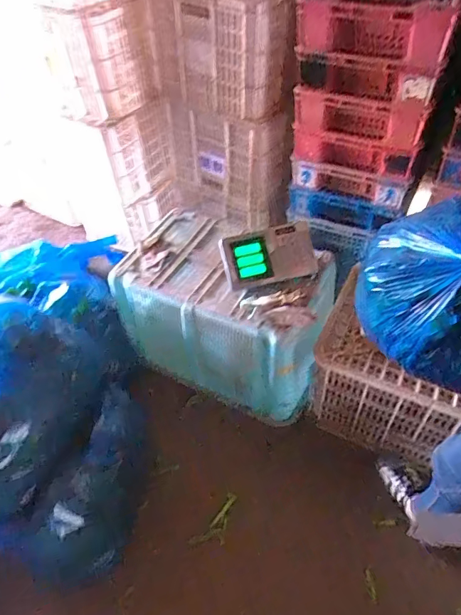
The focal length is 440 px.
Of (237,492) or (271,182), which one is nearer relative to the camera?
(237,492)

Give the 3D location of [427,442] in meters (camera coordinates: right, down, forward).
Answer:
(0.498, 0.340, 1.110)

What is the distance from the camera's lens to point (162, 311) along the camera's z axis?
51.51 inches

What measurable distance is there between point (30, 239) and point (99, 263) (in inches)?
20.16

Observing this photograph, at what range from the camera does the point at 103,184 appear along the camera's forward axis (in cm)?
176.8

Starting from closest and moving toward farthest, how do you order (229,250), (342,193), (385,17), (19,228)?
(385,17) < (229,250) < (342,193) < (19,228)

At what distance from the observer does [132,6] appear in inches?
49.09

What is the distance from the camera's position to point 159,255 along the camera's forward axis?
132.4cm

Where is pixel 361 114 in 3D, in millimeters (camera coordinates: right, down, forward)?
(335, -496, 1130)

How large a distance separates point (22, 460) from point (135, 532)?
14.61 inches

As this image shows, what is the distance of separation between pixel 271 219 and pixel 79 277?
0.759 meters

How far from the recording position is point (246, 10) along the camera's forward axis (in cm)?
109.4

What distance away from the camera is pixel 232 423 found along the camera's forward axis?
133.8 centimetres

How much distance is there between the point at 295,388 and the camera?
1.351 meters

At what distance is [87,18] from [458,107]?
937 millimetres

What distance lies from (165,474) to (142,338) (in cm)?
40.3

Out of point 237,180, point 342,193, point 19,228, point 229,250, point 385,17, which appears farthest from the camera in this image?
point 19,228

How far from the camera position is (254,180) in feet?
5.017

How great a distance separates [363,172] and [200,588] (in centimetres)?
118.9

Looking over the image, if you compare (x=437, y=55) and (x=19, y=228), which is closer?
(x=437, y=55)

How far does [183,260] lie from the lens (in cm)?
132.1

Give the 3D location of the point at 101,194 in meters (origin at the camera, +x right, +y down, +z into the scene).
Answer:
(-0.539, -0.471, 1.836)

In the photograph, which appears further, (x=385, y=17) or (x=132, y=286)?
(x=132, y=286)
